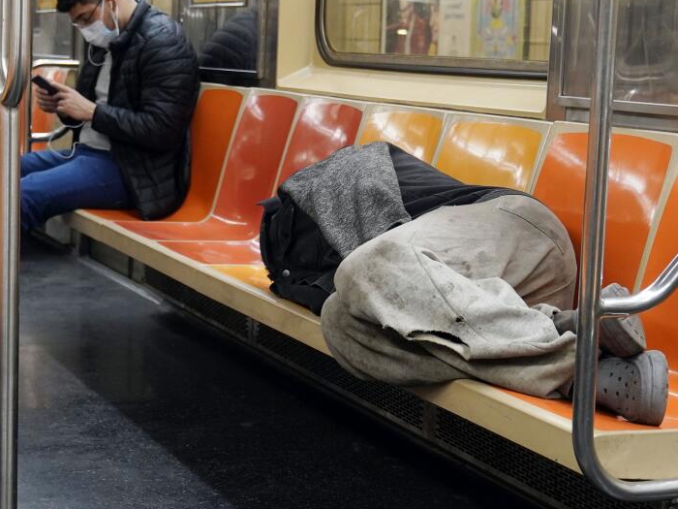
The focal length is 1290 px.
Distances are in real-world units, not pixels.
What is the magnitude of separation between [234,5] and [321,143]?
1.30m

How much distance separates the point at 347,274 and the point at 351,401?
57.4 inches

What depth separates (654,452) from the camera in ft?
7.08

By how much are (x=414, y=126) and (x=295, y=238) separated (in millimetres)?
760

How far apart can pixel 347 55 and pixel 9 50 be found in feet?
7.81

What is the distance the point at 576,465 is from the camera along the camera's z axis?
6.88ft

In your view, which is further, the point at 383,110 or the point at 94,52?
the point at 94,52

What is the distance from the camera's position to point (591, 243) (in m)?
1.90

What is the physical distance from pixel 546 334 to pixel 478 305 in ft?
0.45

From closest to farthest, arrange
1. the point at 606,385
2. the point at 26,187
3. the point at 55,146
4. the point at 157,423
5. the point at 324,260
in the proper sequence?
1. the point at 606,385
2. the point at 324,260
3. the point at 157,423
4. the point at 26,187
5. the point at 55,146

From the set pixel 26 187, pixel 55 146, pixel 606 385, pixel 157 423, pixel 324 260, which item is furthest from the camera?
pixel 55 146

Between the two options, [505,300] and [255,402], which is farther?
[255,402]

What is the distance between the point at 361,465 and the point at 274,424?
0.43 meters

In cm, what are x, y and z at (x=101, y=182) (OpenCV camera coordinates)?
(-89, -27, 483)

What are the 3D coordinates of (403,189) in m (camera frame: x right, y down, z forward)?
(0.15, -0.16, 3.10)

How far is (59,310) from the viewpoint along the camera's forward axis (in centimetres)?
534

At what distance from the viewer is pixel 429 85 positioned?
13.8 feet

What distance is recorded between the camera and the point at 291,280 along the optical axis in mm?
3245

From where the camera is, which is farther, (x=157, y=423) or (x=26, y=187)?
(x=26, y=187)

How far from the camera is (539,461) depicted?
10.2 ft

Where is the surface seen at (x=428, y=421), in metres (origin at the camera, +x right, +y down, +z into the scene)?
(0.25, 0.46, 3.57)

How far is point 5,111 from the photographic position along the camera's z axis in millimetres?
2567

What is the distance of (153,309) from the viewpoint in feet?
17.8
